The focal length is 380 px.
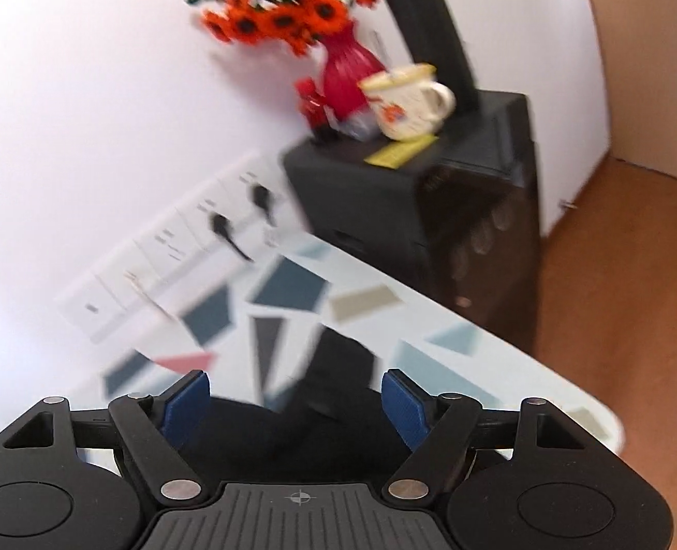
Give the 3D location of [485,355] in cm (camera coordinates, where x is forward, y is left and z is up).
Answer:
(36.0, -14.7, -7.8)

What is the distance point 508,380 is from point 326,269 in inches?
12.25

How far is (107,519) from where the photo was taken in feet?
0.136

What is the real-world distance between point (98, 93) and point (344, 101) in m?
0.360

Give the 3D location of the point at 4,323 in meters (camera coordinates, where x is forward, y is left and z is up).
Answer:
(0.446, 0.527, -0.075)

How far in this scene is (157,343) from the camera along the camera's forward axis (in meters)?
0.586

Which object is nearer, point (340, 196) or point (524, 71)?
point (340, 196)

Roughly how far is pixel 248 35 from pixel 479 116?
1.062 ft

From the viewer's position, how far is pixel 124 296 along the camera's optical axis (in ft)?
1.820

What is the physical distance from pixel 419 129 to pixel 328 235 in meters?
0.250

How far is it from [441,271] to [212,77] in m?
0.443

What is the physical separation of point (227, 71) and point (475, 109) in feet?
1.232

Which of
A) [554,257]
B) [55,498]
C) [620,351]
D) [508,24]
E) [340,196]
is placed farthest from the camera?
[554,257]

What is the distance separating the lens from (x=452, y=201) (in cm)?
43.9

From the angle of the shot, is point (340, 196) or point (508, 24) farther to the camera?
point (508, 24)

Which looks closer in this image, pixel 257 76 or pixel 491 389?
pixel 491 389

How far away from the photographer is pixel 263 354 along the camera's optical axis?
48.2 centimetres

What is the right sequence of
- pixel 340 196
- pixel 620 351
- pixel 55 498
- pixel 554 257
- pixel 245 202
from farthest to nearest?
pixel 554 257, pixel 620 351, pixel 245 202, pixel 340 196, pixel 55 498

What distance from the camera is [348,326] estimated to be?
0.465 metres

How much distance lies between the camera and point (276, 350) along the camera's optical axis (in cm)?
47.8

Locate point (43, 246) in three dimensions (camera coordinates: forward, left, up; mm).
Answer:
(460, 438, 46)

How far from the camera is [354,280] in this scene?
52.4cm

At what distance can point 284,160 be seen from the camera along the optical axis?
1.935ft
